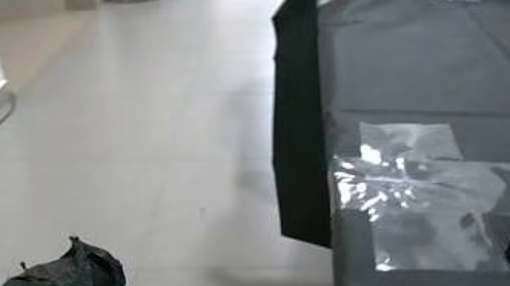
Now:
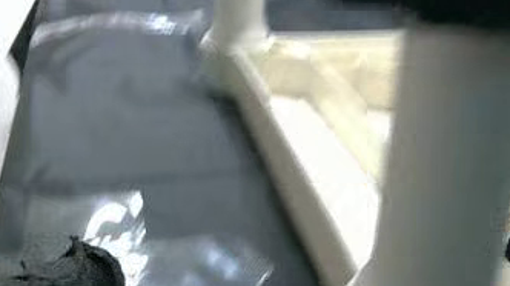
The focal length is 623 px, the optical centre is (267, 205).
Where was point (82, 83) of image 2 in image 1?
[374, 34]
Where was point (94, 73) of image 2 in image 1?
[382, 26]
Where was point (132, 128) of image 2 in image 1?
[428, 72]
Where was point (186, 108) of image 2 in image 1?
[474, 60]
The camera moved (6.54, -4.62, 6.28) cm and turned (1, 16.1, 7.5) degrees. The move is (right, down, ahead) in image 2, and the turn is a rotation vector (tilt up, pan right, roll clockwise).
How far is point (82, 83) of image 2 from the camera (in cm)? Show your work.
In image 1: (374, 34)
Lens distortion: small
Corrected for the turn = (374, 34) rotated by (-1, -16.1, -7.5) degrees = (176, 45)
Parallax in x = 176 - 82 = 94 px
Pixels from centre = 176 - 267 = -91 px
Depth = (focal length * move right - pixels from centre * move ahead) / parallax = (623 * 6.54 - (-91) * 6.28) / 94 = (4074.42 - (-571.48)) / 94 = 4645.9 / 94 = 49.4 cm
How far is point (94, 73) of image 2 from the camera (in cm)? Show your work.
In image 1: (382, 26)
Lens distortion: small
Corrected for the turn = (382, 26) rotated by (-1, -16.1, -7.5) degrees = (182, 37)
Parallax in x = 182 - 94 = 88 px
Pixels from centre = 182 - 267 = -85 px
Depth = (focal length * move right - pixels from centre * move ahead) / parallax = (623 * 6.54 - (-85) * 6.28) / 88 = (4074.42 - (-533.8)) / 88 = 4608.22 / 88 = 52.4 cm
